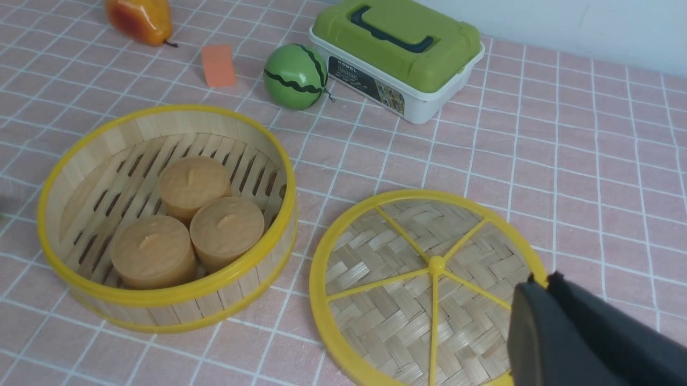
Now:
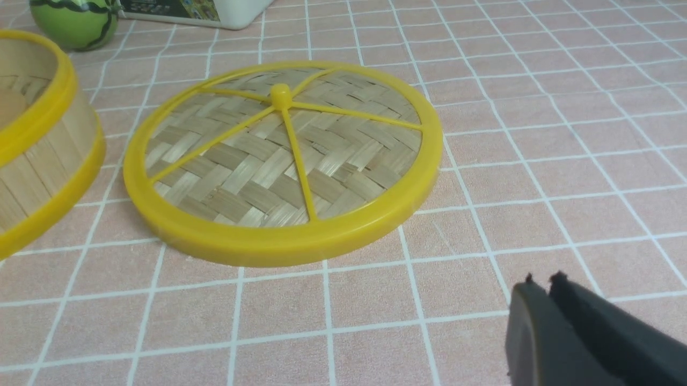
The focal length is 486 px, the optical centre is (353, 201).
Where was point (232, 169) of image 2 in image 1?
[385, 317]
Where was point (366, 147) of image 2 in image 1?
[487, 334]
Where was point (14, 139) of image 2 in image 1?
[253, 259]
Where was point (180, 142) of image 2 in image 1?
[353, 269]
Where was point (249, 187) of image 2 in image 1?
[394, 340]
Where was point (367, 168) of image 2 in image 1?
[483, 356]
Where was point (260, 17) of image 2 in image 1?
[436, 114]
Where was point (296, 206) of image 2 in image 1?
[422, 370]
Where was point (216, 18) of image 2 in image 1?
[401, 111]
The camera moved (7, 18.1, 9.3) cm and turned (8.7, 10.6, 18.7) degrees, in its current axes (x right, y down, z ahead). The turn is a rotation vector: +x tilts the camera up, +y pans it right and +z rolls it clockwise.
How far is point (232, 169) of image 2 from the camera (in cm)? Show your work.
In image 1: (385, 317)
Lens distortion: small
Without the rotation = (385, 317) rotated by (-8.7, -10.6, -18.7) degrees = (345, 394)
Parallax in y = 394 - 169 = 225 px
Pixels from centre = 394 - 201 = 193 px
Depth = (focal length * move down - pixels from centre * move ahead) / parallax = (486 * 18.1 - 193 * 9.3) / 225 = (8796.6 - 1794.9) / 225 = 7001.7 / 225 = 31.1 cm
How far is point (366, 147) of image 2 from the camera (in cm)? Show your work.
In image 1: (487, 334)
Lens distortion: small
Without the rotation = (487, 334) rotated by (-8.7, -10.6, -18.7) degrees = (447, 372)
Parallax in y = 372 - 147 = 225 px
Pixels from centre = 372 - 201 = 171 px
Depth = (focal length * move down - pixels from centre * move ahead) / parallax = (486 * 18.1 - 171 * 9.3) / 225 = (8796.6 - 1590.3) / 225 = 7206.3 / 225 = 32.0 cm
